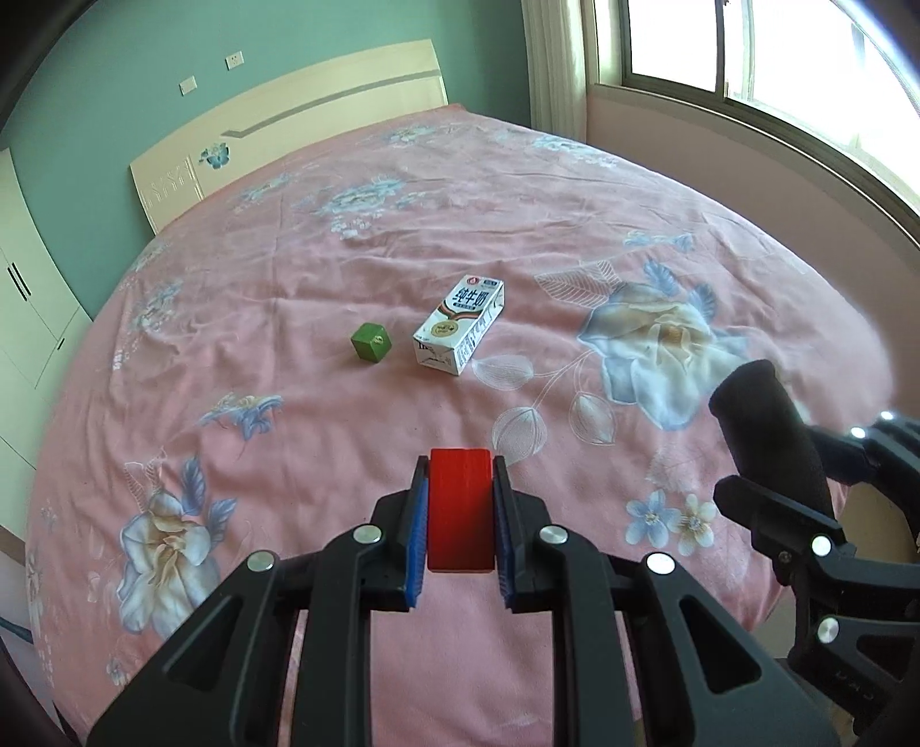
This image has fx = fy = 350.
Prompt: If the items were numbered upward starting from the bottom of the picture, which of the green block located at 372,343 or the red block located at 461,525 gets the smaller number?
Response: the red block

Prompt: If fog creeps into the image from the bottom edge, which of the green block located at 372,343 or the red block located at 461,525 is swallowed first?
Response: the red block

